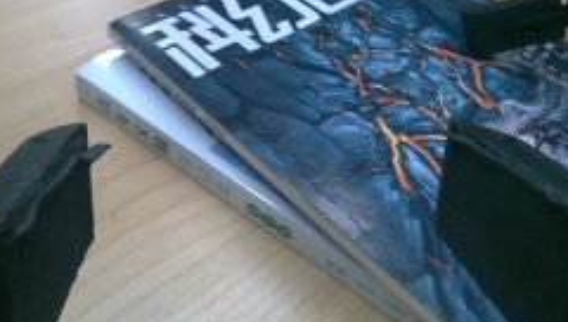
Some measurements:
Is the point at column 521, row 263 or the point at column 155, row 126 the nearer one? The point at column 521, row 263 is closer to the camera.
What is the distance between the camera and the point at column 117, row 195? Roughly 20.2 centimetres.
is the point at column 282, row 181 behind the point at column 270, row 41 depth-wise No.
